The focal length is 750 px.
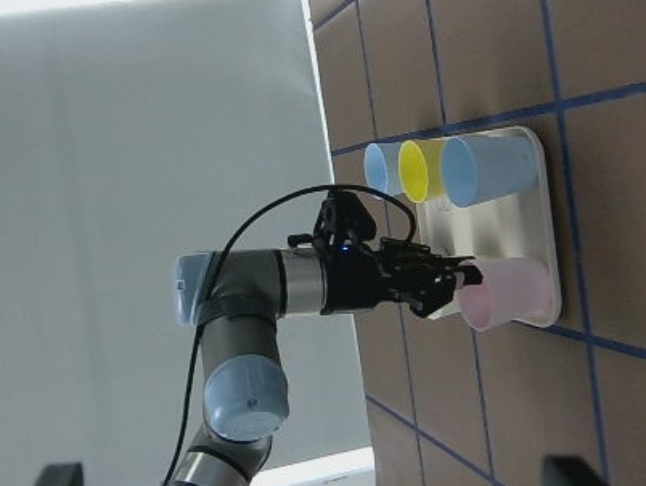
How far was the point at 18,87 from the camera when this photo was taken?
160.3cm

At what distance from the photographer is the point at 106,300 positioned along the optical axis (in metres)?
1.64

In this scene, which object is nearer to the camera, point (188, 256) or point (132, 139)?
point (188, 256)

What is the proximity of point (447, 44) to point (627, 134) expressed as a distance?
1.079 ft

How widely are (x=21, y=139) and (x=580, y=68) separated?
1.27 metres

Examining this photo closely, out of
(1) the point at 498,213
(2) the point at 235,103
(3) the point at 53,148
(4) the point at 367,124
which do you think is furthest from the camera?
(2) the point at 235,103

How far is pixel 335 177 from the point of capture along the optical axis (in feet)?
4.78

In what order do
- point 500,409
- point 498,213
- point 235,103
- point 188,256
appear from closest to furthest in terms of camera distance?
point 188,256, point 498,213, point 500,409, point 235,103

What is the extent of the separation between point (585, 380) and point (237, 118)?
1.14 m

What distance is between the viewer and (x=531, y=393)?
3.013ft

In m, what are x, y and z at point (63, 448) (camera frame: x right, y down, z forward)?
(-0.567, 0.449, 1.614)

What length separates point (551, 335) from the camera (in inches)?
33.71

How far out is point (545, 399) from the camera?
0.89 m

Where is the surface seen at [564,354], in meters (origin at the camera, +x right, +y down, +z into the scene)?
(0.259, 0.120, 0.840)

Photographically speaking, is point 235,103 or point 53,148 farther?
point 235,103

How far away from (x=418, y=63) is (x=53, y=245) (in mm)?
964

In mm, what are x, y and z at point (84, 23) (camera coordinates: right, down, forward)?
(-543, -501, 1645)

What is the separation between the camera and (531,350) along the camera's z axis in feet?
2.96

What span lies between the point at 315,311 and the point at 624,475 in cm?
34.3

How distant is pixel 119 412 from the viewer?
1.64m

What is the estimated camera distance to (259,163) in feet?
5.80

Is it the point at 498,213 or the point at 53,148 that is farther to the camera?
the point at 53,148

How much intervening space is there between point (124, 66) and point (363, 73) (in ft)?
2.30
